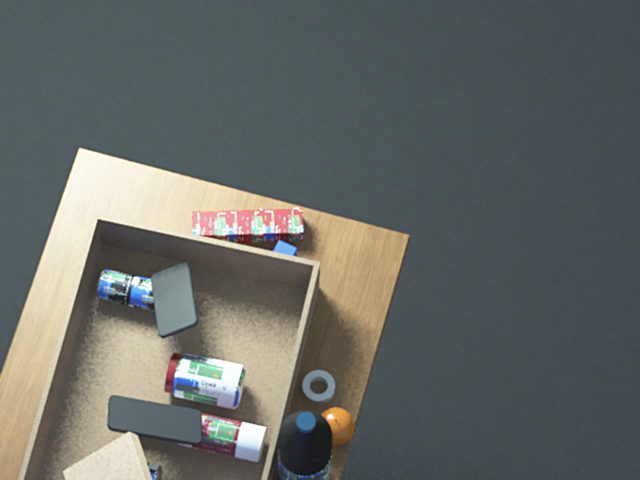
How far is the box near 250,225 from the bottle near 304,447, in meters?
The actual distance between the box near 250,225 and the bottle near 304,447 is close to 0.53 metres.
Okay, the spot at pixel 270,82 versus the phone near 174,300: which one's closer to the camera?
Of the spot at pixel 270,82 and the phone near 174,300, the lower depth value goes to the phone near 174,300.
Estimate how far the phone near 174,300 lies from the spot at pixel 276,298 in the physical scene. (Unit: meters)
Taking depth into account, the spot at pixel 276,298 and the phone near 174,300 are 0.20 metres apart.
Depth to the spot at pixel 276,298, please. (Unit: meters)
Judging by eye, the spot at pixel 276,298 is 4.39 metres from the camera.
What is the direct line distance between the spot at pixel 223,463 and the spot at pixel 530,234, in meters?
The segment joining the spot at pixel 223,463 and the spot at pixel 530,234 has a length of 1.23 metres.
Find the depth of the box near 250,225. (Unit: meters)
Measured from the camera, the box near 250,225 is 4.40 metres away.
